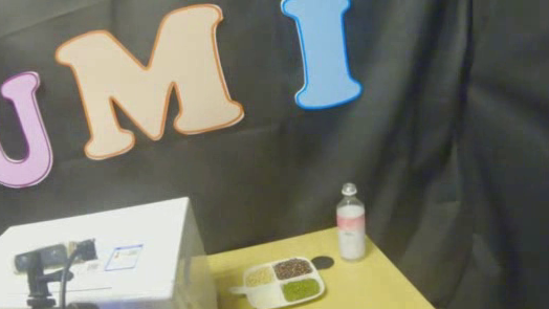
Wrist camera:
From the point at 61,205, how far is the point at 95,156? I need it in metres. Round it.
0.18 m
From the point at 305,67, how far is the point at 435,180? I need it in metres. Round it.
0.50 m
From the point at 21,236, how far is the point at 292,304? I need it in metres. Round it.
0.55 m
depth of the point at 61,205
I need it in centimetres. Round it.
68 cm
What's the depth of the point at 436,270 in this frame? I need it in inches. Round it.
34 in
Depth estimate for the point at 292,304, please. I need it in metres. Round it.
0.56 m
